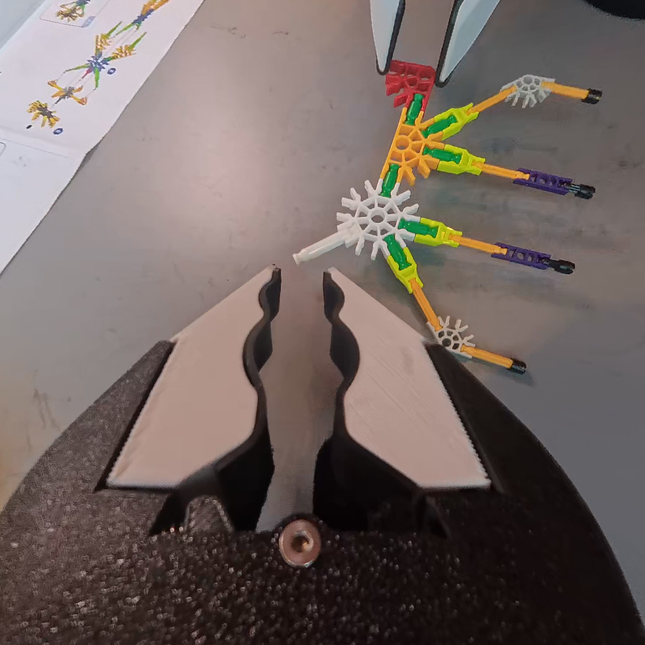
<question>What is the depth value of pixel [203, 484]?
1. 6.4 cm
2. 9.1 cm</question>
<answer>1</answer>
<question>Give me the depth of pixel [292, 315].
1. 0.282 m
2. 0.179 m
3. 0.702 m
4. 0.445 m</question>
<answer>2</answer>
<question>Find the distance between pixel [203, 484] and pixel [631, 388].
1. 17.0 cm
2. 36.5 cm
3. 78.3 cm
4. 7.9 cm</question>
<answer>1</answer>
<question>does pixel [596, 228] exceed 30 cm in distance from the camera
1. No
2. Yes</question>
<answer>1</answer>
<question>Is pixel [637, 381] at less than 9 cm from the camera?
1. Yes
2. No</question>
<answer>2</answer>
